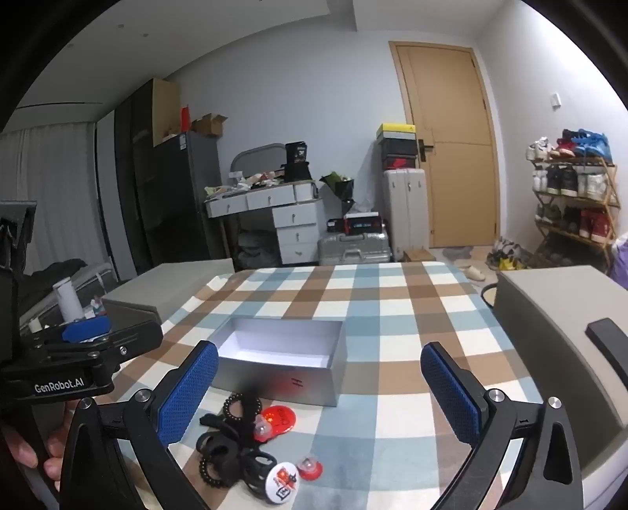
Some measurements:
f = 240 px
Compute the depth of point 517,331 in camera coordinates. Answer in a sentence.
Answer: Point 517,331 is at a depth of 12.3 inches.
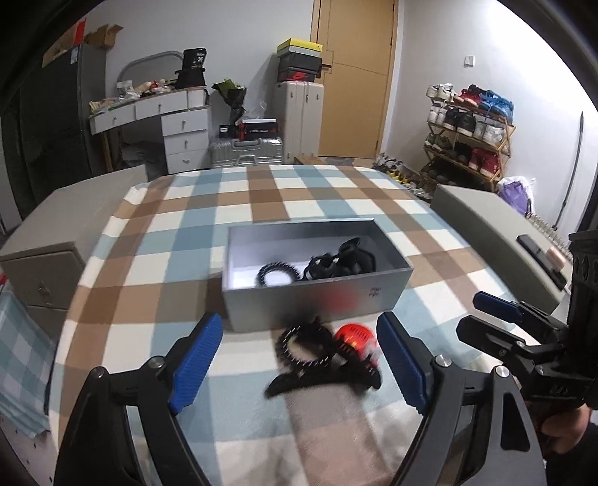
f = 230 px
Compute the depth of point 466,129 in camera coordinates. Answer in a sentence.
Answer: Point 466,129 is at a depth of 39.5 inches.
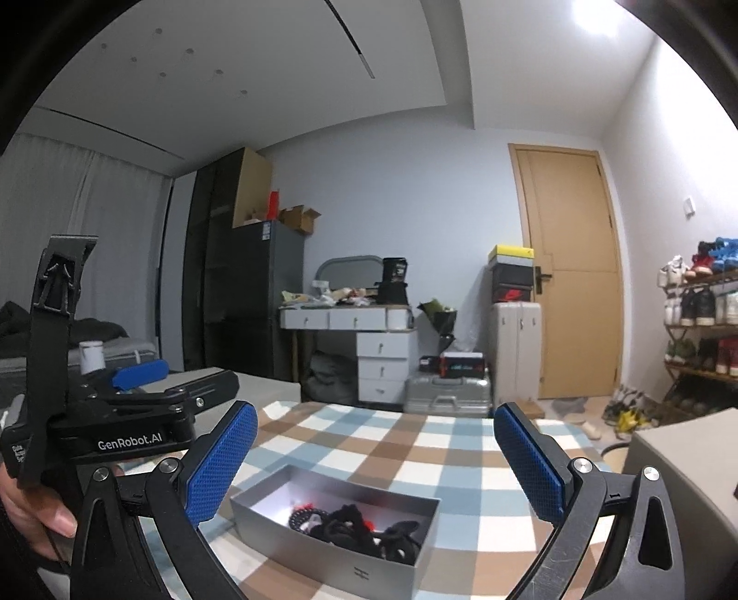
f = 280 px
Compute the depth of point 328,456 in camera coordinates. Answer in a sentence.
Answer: Point 328,456 is at a depth of 17.3 inches.
